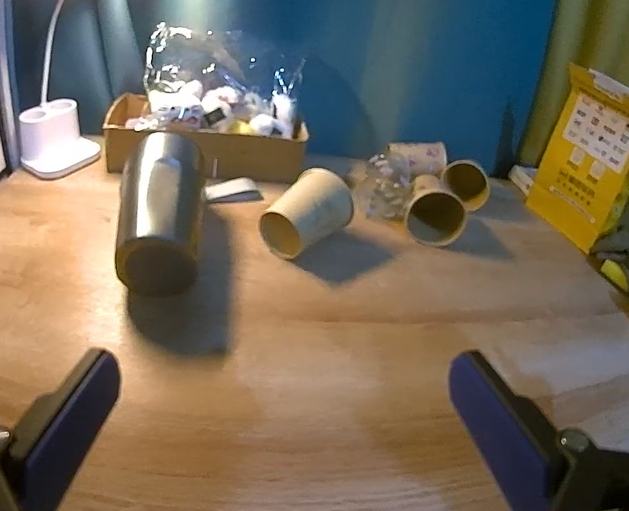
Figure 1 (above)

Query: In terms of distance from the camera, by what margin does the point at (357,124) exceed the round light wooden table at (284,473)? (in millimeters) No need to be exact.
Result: about 387 millimetres
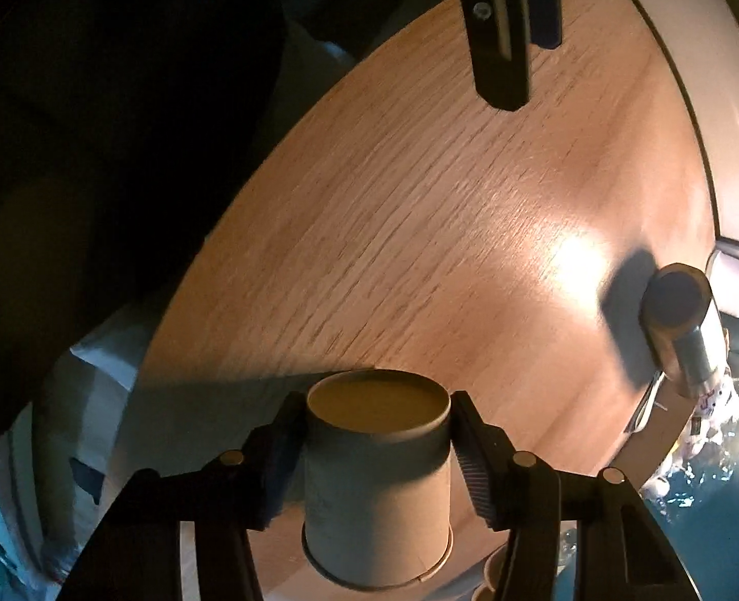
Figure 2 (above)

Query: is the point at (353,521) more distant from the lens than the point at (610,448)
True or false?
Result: false
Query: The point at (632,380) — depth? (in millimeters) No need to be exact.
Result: about 227 millimetres
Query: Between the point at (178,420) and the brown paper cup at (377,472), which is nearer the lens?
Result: the brown paper cup at (377,472)
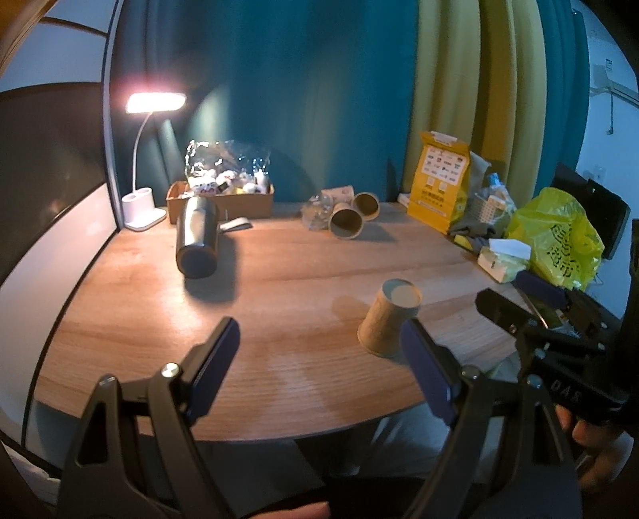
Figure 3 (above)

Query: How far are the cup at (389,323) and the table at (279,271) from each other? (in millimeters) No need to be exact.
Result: about 212 millimetres
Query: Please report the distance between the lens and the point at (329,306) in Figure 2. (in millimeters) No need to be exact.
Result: about 122 millimetres
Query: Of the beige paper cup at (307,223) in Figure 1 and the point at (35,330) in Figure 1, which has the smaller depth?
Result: the point at (35,330) in Figure 1
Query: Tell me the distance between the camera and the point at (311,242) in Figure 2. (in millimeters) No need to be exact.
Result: about 114 millimetres
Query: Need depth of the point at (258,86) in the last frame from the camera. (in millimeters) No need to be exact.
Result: about 474 millimetres
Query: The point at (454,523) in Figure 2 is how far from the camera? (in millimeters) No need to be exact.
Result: about 188 millimetres
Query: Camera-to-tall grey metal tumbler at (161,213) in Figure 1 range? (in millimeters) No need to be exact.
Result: about 292 millimetres
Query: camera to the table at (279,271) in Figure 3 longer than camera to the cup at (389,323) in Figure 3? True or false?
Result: true
